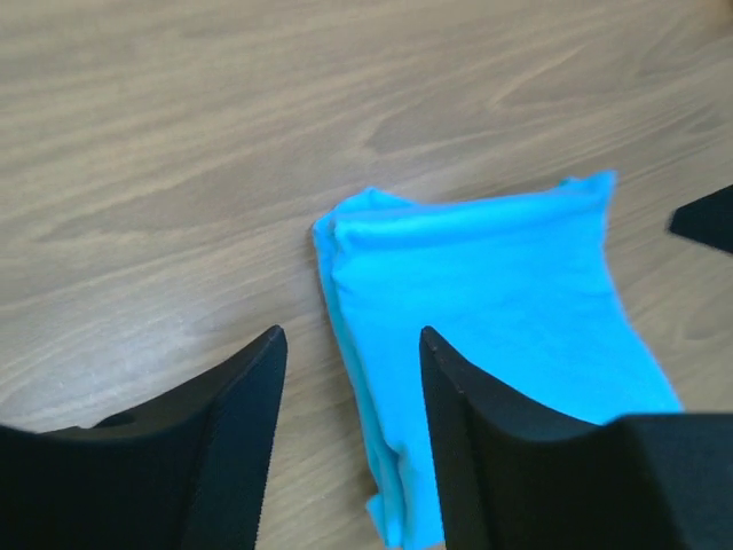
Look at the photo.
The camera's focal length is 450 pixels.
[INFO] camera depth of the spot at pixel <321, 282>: 26.8 cm
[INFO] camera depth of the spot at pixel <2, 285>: 22.5 cm
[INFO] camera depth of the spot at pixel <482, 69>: 31.6 cm
